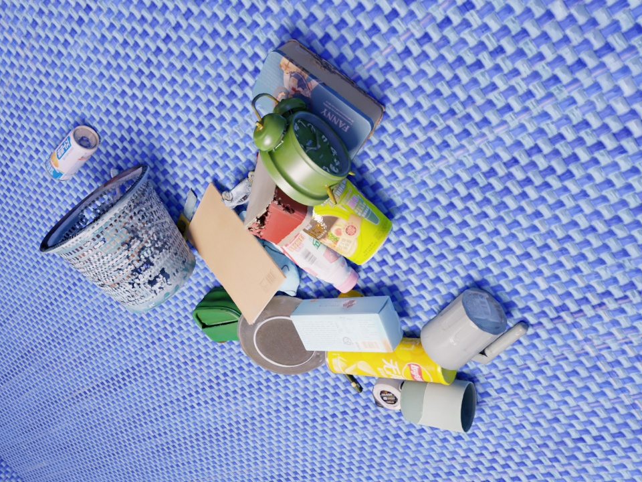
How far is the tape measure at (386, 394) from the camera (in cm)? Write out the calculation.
Edge pixels: (388, 378), (388, 409)
Actual size across the view ~ 5.4 cm
Size in pixels = 409 - 378 = 31 px
Focal length ~ 610 px
Depth = focal length * actual size / size in pixels = 610 * 5.4 / 31 = 106.3 cm
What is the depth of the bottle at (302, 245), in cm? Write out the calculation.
Edge pixels: (265, 211), (358, 277)
Actual size across the view ~ 18.0 cm
Size in pixels = sqrt((358 - 265)**2 + (277 - 211)**2) = 114 px
Depth = focal length * actual size / size in pixels = 610 * 18.0 / 114 = 96.3 cm
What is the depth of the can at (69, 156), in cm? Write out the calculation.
Edge pixels: (93, 129), (51, 176)
Actual size across the view ~ 11.8 cm
Size in pixels = sqrt((93 - 51)**2 + (176 - 129)**2) = 63 px
Depth = focal length * actual size / size in pixels = 610 * 11.8 / 63 = 114.3 cm
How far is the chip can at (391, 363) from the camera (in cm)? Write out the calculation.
Edge pixels: (326, 357), (455, 370)
Actual size across the view ~ 21.5 cm
Size in pixels = sqrt((455 - 326)**2 + (370 - 357)**2) = 130 px
Depth = focal length * actual size / size in pixels = 610 * 21.5 / 130 = 100.9 cm
